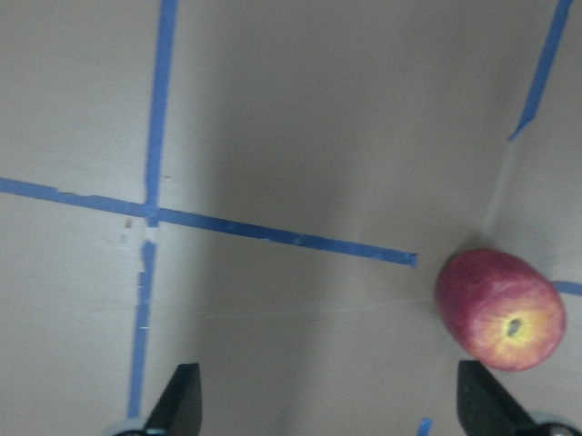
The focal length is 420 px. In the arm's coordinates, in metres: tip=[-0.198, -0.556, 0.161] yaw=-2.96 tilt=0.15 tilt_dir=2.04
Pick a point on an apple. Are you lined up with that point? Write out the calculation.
Apple: at (502, 311)
Spot straight below the gripper: (301, 239)
Offset right in the image: about 0.129 m
Offset up in the image: about -0.037 m
Image right, in the arm's axes = (cos(yaw), sin(yaw)) = (cos(-2.96), sin(-2.96)) = (-0.984, -0.181)
Image up, in the arm's axes = (-sin(yaw), cos(yaw)) = (0.181, -0.984)
Move = offset right * image right + offset up * image up = 0.129 * (-0.984, -0.181) + (-0.037) * (0.181, -0.984) = (-0.134, 0.013) m
New position = tip + move = (-0.198, -0.556) + (-0.134, 0.013) = (-0.332, -0.543) m
Distance to move = sqrt((-0.134)^2 + 0.013^2) = 0.135 m
Lined up (within 0.02 m)? 0.135 >= 0.02, so no
